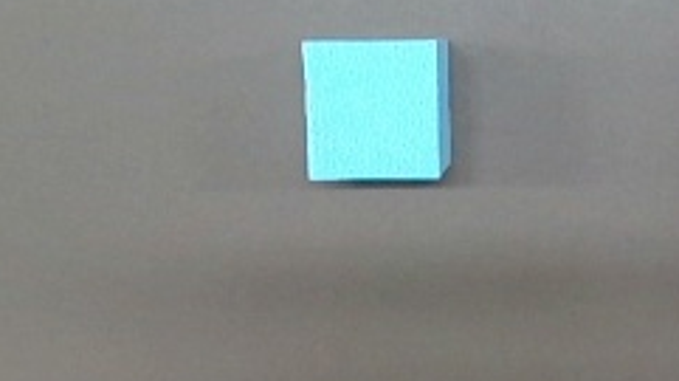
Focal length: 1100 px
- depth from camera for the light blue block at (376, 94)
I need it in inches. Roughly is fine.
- 19 in.
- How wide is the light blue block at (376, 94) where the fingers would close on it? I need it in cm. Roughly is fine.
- 6 cm.
